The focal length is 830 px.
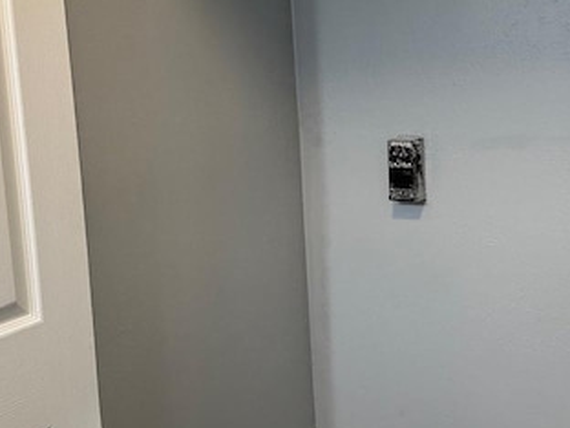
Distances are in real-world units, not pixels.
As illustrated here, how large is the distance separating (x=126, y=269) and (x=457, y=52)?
0.86 metres

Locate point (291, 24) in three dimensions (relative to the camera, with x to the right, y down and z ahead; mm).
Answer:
(17, -475, 2074)

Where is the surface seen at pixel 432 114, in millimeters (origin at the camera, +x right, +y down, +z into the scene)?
(340, -230, 1897)

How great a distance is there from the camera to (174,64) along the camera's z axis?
5.76 ft

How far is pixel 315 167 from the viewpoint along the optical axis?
6.95ft

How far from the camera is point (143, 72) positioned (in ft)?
5.52

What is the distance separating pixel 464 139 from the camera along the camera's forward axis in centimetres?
186

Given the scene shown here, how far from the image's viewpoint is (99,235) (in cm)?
160

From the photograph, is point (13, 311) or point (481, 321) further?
point (481, 321)

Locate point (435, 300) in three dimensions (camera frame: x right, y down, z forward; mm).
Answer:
(361, 207, 1978)

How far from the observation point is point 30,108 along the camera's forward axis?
1323 mm

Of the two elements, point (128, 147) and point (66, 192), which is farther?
point (128, 147)

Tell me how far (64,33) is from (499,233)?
1024mm

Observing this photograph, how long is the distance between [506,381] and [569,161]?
1.74ft

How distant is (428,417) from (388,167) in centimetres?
63

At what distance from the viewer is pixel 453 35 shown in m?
1.83

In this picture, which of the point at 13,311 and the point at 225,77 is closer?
the point at 13,311

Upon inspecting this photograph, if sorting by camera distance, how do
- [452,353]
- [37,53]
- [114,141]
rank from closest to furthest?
[37,53], [114,141], [452,353]

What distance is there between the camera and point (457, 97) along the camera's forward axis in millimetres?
1854

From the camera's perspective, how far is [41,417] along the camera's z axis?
1.38m

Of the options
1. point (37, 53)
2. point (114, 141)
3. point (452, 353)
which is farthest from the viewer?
point (452, 353)

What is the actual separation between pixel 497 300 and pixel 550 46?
0.58m

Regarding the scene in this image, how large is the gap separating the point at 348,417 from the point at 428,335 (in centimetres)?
36
